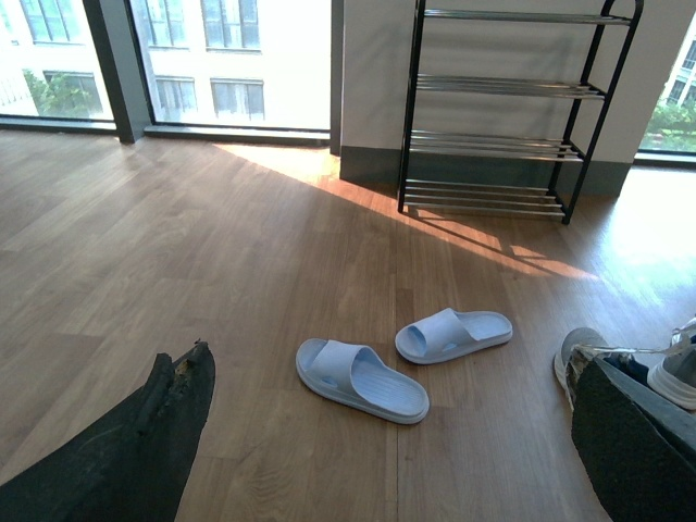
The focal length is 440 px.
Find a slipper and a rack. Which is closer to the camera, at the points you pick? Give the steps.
Slipper: pixel (346, 374), depth: about 71.4 cm
Rack: pixel (547, 146), depth: about 139.2 cm
Depths: 71.4 < 139.2
Answer: slipper
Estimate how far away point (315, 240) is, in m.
1.139
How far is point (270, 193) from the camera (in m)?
1.393
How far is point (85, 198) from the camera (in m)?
1.344
